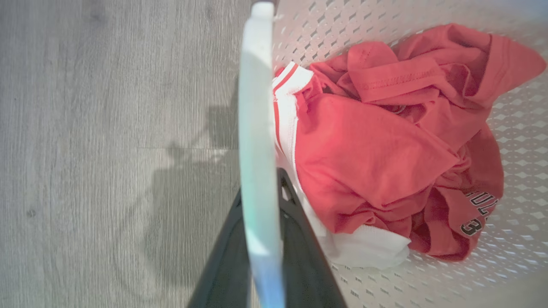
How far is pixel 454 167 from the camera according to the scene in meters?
0.19

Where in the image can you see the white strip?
[257, 128]

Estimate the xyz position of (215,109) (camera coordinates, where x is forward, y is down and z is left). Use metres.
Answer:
(0.272, -0.050, 0.073)

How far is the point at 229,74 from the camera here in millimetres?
276

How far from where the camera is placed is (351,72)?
163 millimetres

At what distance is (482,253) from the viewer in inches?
6.98

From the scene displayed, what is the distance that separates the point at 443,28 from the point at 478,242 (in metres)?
0.20

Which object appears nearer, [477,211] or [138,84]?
[477,211]

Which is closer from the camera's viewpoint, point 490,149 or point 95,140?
point 490,149

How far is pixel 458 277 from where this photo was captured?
0.16 m

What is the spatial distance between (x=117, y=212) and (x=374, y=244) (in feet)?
0.93

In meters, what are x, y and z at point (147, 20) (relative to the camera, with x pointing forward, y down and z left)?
(0.260, -0.161, 0.159)

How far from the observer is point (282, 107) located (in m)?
0.15

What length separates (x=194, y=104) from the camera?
10.52 inches

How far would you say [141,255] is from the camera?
0.833 ft

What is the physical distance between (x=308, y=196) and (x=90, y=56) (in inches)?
12.01

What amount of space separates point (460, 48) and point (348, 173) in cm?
13.1
